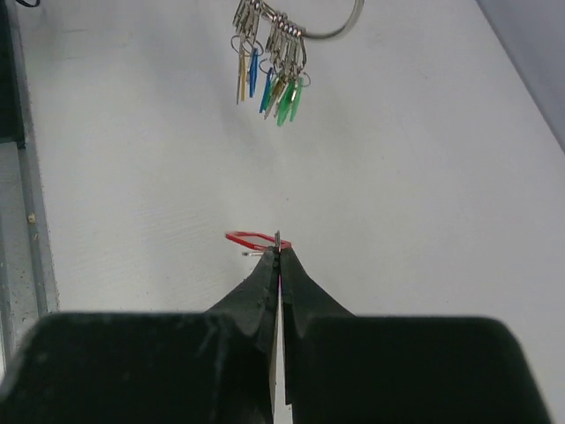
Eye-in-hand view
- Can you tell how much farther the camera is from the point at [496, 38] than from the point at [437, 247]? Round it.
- 15 centimetres
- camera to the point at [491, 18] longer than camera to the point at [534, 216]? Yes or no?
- yes
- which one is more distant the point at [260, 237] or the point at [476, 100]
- the point at [476, 100]
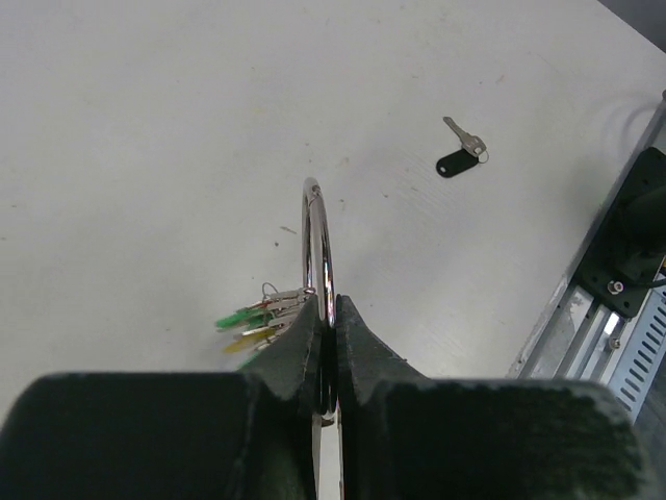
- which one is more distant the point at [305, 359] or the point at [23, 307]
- the point at [23, 307]
